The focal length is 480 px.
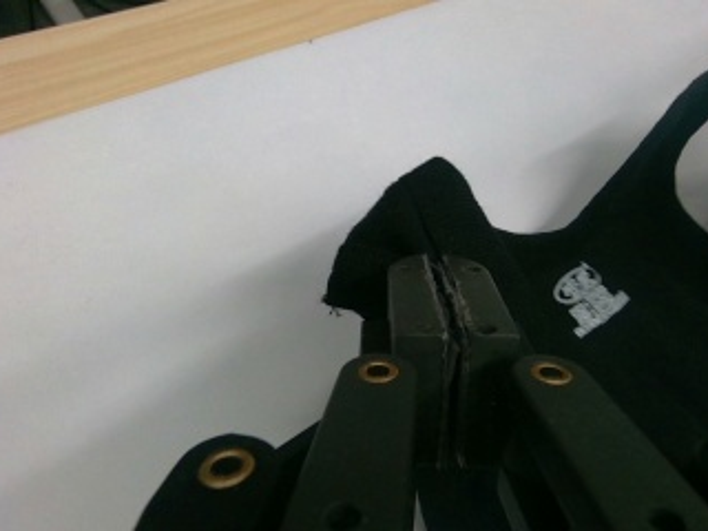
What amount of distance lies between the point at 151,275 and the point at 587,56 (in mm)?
278

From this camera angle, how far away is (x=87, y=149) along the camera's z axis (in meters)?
0.21

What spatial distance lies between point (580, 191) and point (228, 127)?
0.17 metres

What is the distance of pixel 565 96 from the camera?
0.866 feet

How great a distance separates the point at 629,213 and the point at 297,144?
0.511ft

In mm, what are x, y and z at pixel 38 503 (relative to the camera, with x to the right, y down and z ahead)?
(-89, 67, 142)

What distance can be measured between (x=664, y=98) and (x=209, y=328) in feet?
0.93

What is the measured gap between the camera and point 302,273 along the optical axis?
188 mm

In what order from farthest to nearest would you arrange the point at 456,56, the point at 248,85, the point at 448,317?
the point at 456,56 > the point at 248,85 > the point at 448,317

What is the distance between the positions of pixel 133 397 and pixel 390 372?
118 millimetres

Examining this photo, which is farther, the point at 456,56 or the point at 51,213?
the point at 456,56

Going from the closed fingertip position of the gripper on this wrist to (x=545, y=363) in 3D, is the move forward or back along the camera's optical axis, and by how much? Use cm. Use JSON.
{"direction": "back", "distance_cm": 4.0}

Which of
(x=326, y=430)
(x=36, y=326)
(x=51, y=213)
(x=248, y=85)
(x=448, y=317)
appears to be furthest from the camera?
(x=248, y=85)

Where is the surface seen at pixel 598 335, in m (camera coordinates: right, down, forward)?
(0.097, 0.028, 0.183)

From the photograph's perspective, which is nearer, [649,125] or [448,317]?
[448,317]

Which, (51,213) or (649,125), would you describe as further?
(649,125)

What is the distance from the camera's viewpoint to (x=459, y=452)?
8.3cm

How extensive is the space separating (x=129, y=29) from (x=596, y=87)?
0.28 m

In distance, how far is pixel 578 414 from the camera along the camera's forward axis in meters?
0.06

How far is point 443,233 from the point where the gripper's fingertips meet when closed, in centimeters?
3.4

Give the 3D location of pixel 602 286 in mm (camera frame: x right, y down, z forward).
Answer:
(105, 9, 193)

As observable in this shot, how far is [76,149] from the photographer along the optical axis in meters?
0.21

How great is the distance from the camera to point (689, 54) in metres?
0.30

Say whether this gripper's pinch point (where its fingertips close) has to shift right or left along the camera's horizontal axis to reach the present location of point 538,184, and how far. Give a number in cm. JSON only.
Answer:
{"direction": "right", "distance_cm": 7.0}

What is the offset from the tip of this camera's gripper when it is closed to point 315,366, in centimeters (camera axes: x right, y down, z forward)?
(-3.2, 2.8, 5.7)

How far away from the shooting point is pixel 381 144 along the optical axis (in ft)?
0.75

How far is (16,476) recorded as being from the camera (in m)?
0.14
